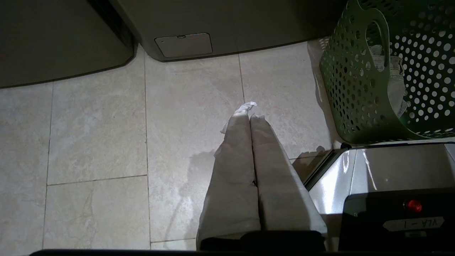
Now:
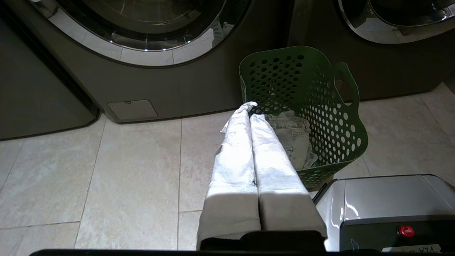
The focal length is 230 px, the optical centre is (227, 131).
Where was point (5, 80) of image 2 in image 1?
[26, 10]
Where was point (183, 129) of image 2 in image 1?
[242, 68]
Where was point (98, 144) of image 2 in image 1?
[143, 87]
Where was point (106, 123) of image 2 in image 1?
[146, 61]
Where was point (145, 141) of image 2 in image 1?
[199, 83]
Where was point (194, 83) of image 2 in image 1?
[271, 10]
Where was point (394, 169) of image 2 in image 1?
out of view
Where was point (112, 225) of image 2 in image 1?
[183, 178]
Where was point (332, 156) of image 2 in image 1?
[437, 106]
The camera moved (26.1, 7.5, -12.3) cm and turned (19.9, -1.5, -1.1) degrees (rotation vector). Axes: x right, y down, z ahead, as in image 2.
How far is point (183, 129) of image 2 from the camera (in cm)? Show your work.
Match in image 1: (242, 68)
Lens distortion: small
Corrected for the turn = (242, 68) rotated by (-19.9, 1.5, 1.1) degrees = (248, 150)
Parallax in x = 248 - 183 = 65 px
Pixels from centre = 248 - 227 = 21 px
Depth = (focal length * move right - pixels from centre * move ahead) / parallax = (230 * 26.1 - 21 * (-12.3)) / 65 = (6003 - (-258.3)) / 65 = 6261.3 / 65 = 96.3 cm
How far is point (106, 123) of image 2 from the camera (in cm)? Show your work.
Match in image 1: (146, 61)
Lens distortion: small
Corrected for the turn = (146, 61) rotated by (-19.9, 1.5, 1.1) degrees = (157, 142)
Parallax in x = 157 - 106 = 51 px
Pixels from centre = 157 - 227 = -70 px
Depth = (focal length * move right - pixels from centre * move ahead) / parallax = (230 * 26.1 - (-70) * (-12.3)) / 51 = (6003 - 861) / 51 = 5142 / 51 = 100.8 cm
